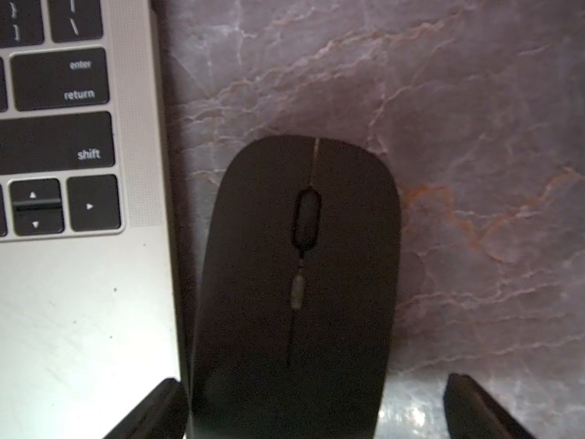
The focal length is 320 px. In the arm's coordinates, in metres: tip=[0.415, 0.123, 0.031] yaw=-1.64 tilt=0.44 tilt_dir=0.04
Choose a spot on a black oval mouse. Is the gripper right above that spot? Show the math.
Black oval mouse: pixel (296, 304)
Spot straight below the gripper: (314, 397)
Gap right in the image ~ -0.005 m
Gap up in the image ~ 0.026 m
Image right, in the arm's axes = (cos(yaw), sin(yaw)) = (cos(-1.64), sin(-1.64)) = (-0.069, -0.998)
Image up, in the arm's axes = (-sin(yaw), cos(yaw)) = (0.998, -0.069)
Move = gap right * image right + gap up * image up = -0.005 * (-0.069, -0.998) + 0.026 * (0.998, -0.069) = (0.026, 0.003) m
New position = tip + move = (0.415, 0.123) + (0.026, 0.003) = (0.441, 0.126) m
Distance to move = sqrt(0.026**2 + 0.003**2) = 0.026 m
Lined up (within 0.02 m)? 0.026 >= 0.02, so no
